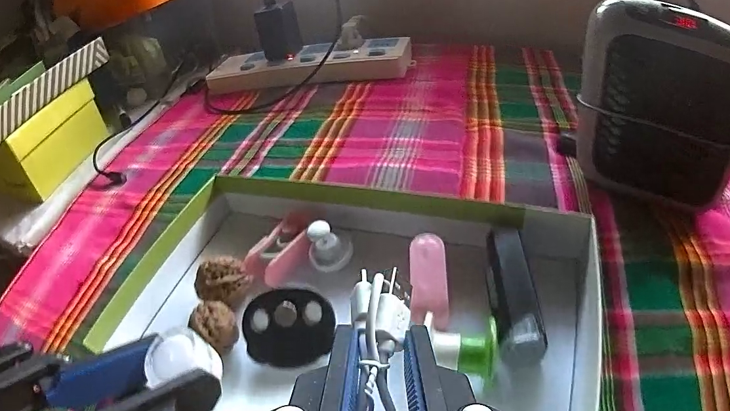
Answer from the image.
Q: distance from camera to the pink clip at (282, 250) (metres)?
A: 0.223 metres.
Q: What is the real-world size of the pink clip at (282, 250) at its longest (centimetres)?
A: 4.2 centimetres.
